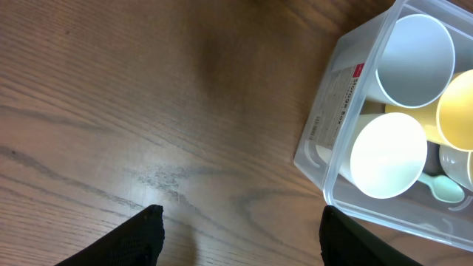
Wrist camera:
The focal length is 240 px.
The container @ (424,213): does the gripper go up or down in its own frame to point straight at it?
It's down.

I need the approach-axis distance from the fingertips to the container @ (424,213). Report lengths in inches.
Around 7.0 in forward.

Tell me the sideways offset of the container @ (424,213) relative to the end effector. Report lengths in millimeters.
259 mm to the right, approximately.

